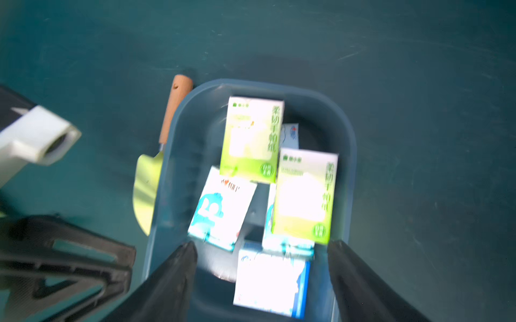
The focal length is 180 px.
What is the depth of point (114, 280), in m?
0.118
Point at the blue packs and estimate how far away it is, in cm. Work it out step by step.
Position in the image: (221, 207)
Edge pixels: (199, 200), (244, 217)
Span in the image = √((244 − 199)² + (217 − 200)²) = 48 px
Physical span ≈ 5.1 cm
Depth = focal length × physical span ÷ span in the image = 180 × 5.1 ÷ 48 = 19.1 cm
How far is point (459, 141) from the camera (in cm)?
20.7
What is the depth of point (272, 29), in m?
0.234
